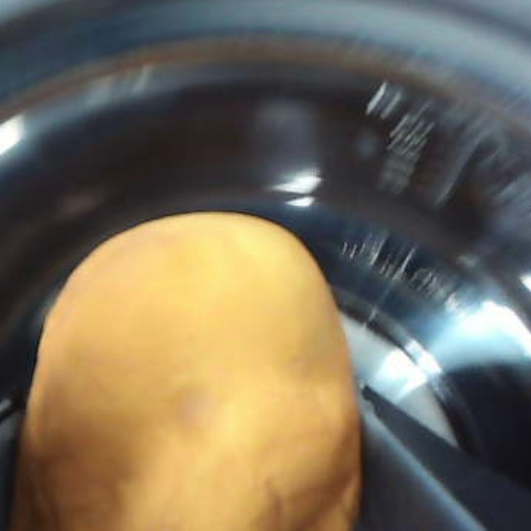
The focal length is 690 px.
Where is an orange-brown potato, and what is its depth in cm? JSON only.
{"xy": [192, 436], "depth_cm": 9.1}
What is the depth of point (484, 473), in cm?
9.6
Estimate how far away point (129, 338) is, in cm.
9.8
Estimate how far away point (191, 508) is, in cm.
8.7
